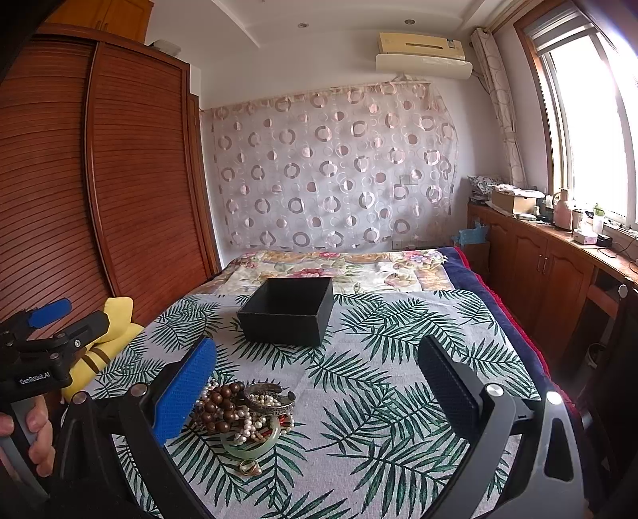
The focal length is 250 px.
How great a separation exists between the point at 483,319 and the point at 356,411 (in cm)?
26.4

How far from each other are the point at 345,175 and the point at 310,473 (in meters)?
2.135

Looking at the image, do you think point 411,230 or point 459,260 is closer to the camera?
point 459,260

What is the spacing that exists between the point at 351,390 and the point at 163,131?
1412mm

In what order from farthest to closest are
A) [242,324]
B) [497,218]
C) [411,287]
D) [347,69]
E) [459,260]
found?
[347,69] > [497,218] > [459,260] > [411,287] > [242,324]

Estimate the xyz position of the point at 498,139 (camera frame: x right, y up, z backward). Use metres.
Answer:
(1.717, 1.241, -1.619)

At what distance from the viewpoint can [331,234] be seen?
2.249 m

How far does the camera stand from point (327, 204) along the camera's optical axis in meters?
2.150

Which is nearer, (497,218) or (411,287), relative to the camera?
(411,287)

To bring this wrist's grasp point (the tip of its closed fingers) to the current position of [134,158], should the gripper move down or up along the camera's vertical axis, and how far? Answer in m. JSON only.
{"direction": "up", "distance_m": 0.547}

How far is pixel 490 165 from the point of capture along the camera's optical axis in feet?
5.717

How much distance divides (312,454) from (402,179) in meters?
2.149

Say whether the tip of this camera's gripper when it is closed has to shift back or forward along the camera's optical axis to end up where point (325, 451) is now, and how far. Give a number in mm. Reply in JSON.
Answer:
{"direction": "forward", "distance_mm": 66}

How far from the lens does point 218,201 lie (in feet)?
7.442

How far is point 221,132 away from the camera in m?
2.001

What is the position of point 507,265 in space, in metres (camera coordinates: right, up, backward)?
(1.322, 0.031, -1.339)

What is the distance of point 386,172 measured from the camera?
196.2 cm

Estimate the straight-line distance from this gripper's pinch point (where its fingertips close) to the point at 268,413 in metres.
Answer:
0.161

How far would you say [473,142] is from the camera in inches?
66.96

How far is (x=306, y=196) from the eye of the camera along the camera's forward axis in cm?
214.9

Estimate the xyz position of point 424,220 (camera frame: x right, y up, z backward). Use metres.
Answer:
(0.958, 0.440, -2.042)

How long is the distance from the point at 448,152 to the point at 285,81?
1.619 m

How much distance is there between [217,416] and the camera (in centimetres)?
21.4

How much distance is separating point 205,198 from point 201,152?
472mm

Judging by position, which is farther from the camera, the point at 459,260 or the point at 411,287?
the point at 459,260

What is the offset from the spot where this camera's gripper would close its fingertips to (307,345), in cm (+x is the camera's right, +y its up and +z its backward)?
(-1.7, -7.7, -22.7)

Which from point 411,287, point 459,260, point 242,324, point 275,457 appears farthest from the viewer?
point 459,260
